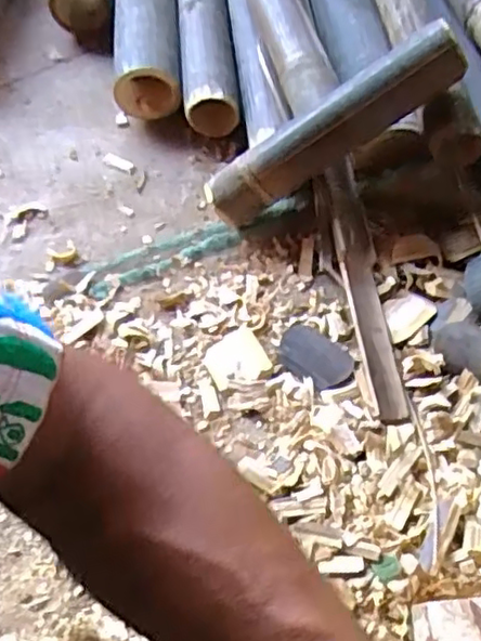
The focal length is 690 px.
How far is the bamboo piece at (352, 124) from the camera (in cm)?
64.9
